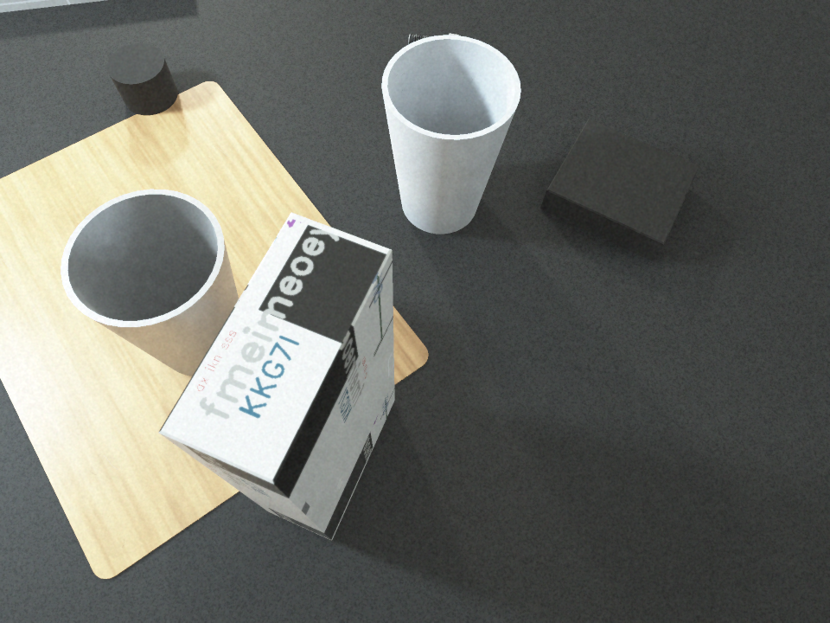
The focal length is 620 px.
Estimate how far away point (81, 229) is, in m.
0.293
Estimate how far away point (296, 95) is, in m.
0.460
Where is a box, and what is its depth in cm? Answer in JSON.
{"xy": [297, 377], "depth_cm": 18.7}
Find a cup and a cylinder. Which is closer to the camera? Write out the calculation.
Cup: at (153, 274), depth ≈ 34.7 cm
Cylinder: at (143, 79), depth ≈ 42.2 cm
Depths: 34.7 < 42.2
Answer: cup
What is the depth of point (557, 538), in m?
0.332
